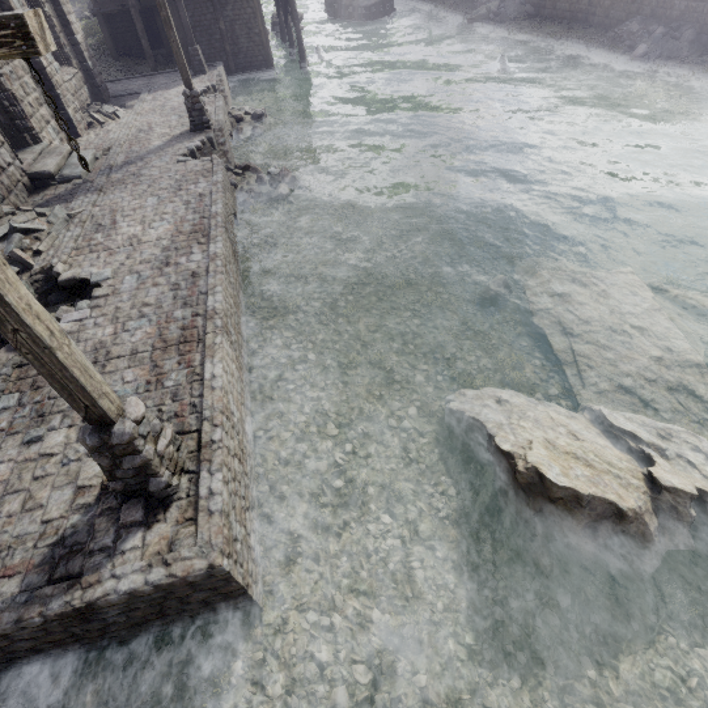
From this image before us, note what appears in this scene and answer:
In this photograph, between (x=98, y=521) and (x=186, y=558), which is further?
(x=98, y=521)

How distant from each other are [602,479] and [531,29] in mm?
34166

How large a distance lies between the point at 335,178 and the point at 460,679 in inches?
607

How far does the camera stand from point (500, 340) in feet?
31.1

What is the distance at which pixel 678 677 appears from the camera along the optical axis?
5.24 metres

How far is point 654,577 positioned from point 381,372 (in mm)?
5503

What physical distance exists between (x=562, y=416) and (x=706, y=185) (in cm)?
1233

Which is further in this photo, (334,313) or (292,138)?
(292,138)

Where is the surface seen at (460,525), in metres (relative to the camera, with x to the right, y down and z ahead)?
(1.68, 2.69, 6.64)

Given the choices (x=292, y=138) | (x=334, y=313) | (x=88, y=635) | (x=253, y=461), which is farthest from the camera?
(x=292, y=138)

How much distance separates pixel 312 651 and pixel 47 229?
37.2ft

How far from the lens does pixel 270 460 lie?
751 cm

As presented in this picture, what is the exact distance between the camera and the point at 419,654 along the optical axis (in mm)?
5507

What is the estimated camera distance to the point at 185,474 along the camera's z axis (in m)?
5.58

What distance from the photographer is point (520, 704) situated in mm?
5136

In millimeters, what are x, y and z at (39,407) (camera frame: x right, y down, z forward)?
(-4958, 839, 6677)

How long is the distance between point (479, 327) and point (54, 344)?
8.26 m

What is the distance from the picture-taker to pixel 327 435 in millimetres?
7866

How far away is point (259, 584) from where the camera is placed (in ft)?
19.5

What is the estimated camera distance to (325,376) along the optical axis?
8.91 m

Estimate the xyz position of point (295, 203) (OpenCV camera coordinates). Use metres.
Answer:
(-2.06, -5.31, 14.66)

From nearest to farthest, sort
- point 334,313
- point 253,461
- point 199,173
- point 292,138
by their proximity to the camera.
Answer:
point 253,461, point 334,313, point 199,173, point 292,138

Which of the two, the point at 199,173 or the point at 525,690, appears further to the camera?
the point at 199,173
